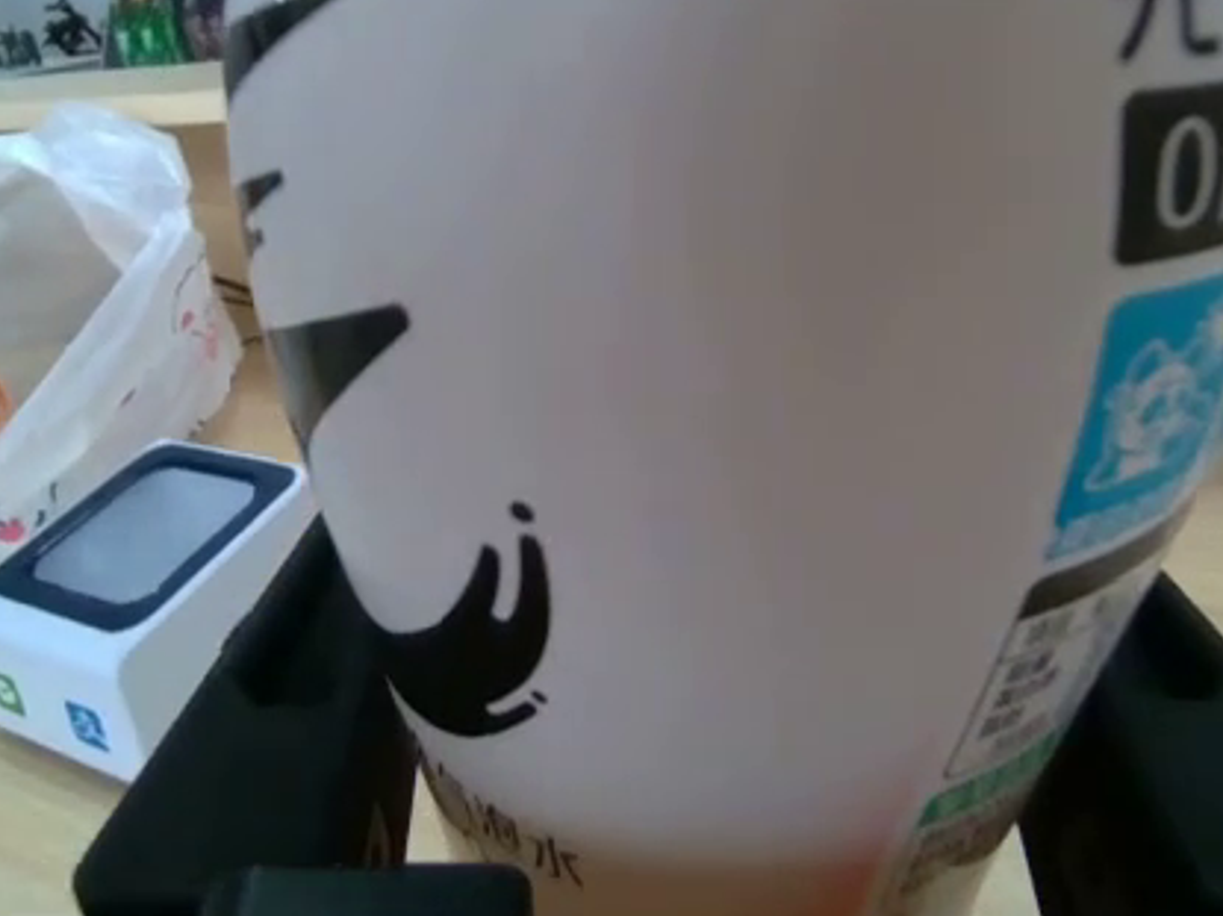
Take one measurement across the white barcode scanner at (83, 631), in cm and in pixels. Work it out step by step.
Actual span ≈ 12.3 cm
Edge pixels: (14, 731), (212, 449)
Span in the image = √((212 - 14)² + (731 - 449)²) = 345 px
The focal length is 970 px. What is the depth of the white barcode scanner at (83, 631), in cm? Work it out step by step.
Depth = focal length · actual span / span in the image = 970 · 12.3 / 345 = 34.6 cm
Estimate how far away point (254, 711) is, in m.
0.08
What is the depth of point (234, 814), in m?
0.07
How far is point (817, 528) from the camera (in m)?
0.06
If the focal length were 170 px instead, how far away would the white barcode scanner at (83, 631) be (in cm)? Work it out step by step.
Depth = focal length · actual span / span in the image = 170 · 12.3 / 345 = 6.1 cm
